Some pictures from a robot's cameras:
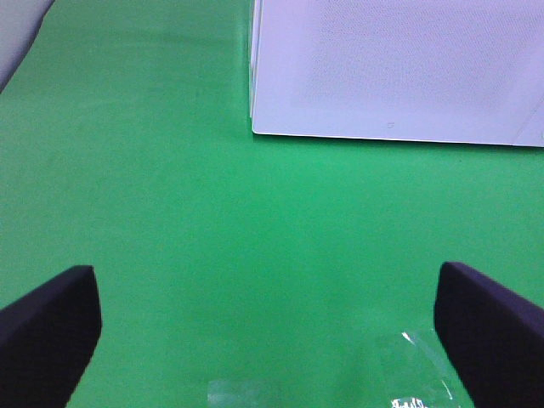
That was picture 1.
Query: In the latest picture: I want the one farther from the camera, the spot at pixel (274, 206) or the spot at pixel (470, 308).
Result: spot at pixel (274, 206)
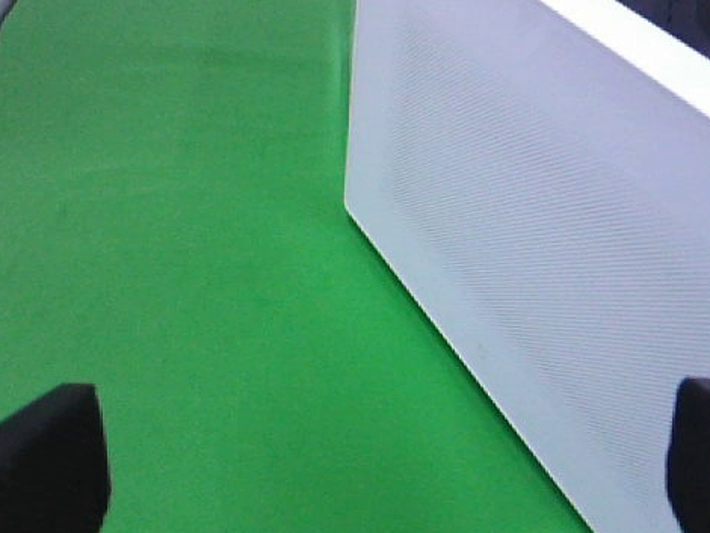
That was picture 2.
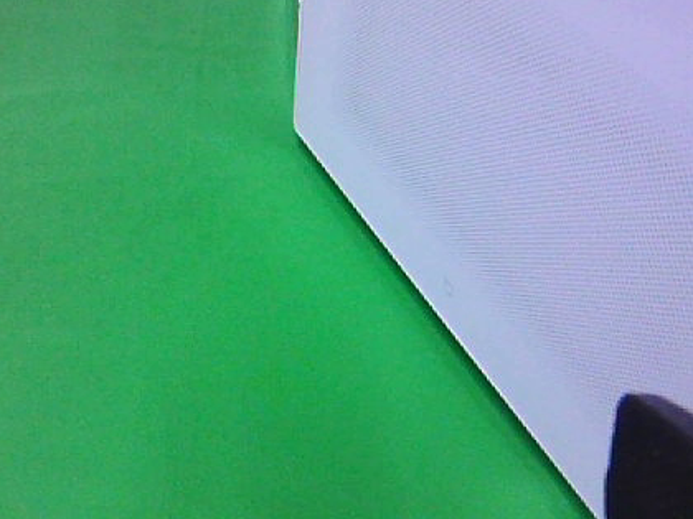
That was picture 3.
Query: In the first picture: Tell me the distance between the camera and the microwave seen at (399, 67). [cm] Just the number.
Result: 45.1
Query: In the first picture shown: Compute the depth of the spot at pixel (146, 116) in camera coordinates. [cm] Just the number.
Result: 54.3
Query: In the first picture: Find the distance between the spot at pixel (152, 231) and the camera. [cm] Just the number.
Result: 42.3
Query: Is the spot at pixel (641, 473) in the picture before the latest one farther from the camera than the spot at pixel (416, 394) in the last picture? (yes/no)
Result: No.
